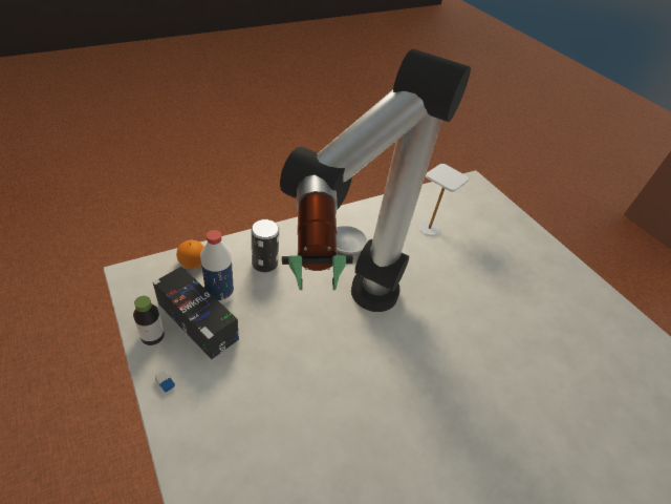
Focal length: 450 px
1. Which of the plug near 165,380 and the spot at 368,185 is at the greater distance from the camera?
the spot at 368,185
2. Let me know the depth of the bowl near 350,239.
123.5cm
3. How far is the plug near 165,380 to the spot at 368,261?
48.1cm
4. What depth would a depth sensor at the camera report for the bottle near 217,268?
95.4cm
